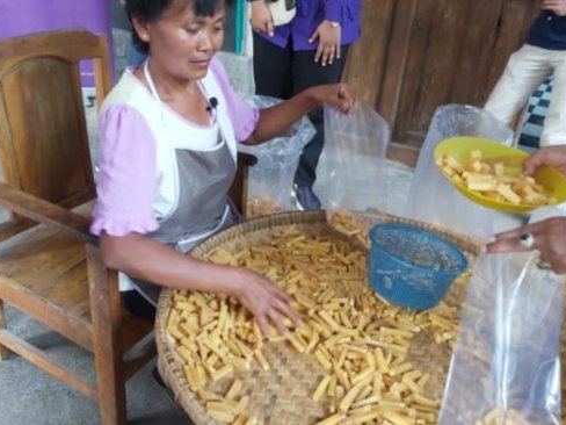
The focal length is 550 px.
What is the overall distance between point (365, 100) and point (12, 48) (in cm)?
215

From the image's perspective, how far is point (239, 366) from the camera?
3.08 ft

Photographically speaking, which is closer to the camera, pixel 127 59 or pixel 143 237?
pixel 143 237

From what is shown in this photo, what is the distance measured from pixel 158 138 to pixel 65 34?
0.58 meters

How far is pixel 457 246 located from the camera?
4.13 feet

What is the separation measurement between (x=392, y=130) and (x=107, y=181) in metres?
2.38

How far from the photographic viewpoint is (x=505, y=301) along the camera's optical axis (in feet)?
3.04

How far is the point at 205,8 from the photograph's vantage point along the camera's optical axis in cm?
108

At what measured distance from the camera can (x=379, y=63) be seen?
3.04 meters

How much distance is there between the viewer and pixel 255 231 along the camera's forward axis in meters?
1.33

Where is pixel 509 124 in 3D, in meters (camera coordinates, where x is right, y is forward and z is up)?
(1.15, 2.80, 0.45)

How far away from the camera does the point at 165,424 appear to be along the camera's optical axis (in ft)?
5.21

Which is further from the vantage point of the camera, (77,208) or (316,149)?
(316,149)

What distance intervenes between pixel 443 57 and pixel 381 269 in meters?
2.14

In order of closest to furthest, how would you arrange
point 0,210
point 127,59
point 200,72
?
point 200,72 < point 0,210 < point 127,59

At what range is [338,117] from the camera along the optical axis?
147 centimetres

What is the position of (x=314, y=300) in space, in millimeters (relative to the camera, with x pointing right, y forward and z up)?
(65, 1114, -178)

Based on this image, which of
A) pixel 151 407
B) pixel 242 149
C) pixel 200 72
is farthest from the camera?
pixel 242 149

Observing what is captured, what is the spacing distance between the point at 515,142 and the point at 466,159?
6.16 ft

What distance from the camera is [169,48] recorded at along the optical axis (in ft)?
3.69

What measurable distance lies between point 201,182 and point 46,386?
889 mm

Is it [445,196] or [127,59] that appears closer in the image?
[445,196]

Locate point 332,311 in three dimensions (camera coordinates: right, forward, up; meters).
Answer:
(0.10, 1.08, -0.19)
